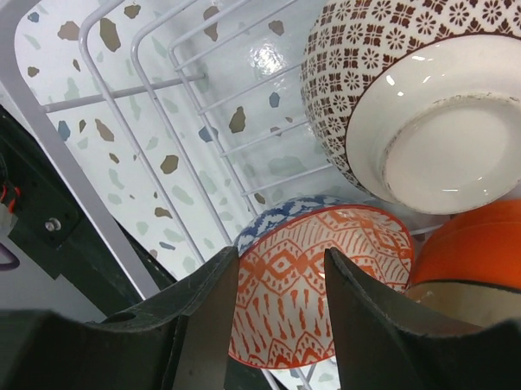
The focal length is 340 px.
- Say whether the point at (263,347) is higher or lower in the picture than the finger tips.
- In the picture, the point at (263,347) appears lower than the finger tips.
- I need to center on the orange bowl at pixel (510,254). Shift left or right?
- Right, I think.
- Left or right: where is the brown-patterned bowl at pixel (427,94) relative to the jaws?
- Right, that's it.
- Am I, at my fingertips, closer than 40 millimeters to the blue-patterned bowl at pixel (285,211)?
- Yes
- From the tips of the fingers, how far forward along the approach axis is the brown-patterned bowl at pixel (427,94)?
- About 15 millimeters, forward only.
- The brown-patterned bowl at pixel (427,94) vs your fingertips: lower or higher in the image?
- The brown-patterned bowl at pixel (427,94) is higher in the image.
